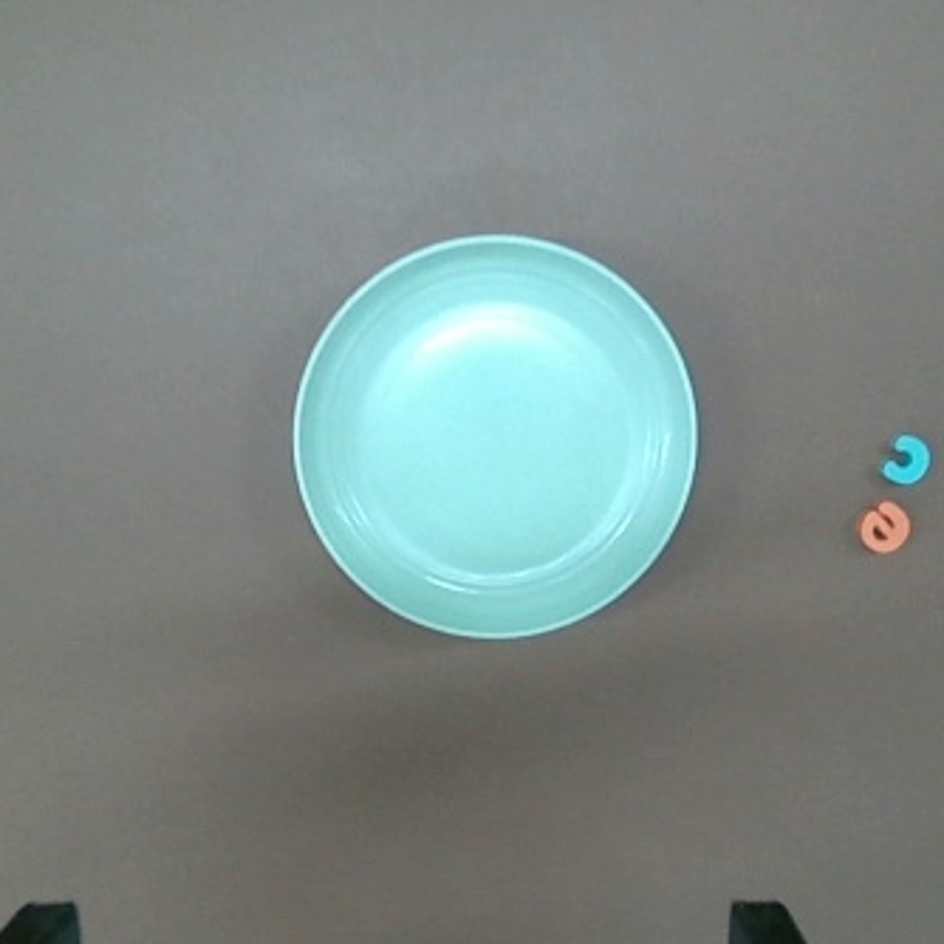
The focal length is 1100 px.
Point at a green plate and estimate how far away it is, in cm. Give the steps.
Location: (498, 433)
Opposite edges: (292, 436), (696, 436)
Span in pixels = 696 - 292 = 404 px
True span ~ 19.8 cm
Depth = focal length * true span / span in pixels = 1100 * 19.8 / 404 = 53.9 cm
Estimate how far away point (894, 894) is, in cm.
60.7
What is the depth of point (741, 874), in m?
0.603
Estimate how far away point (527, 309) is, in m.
0.546
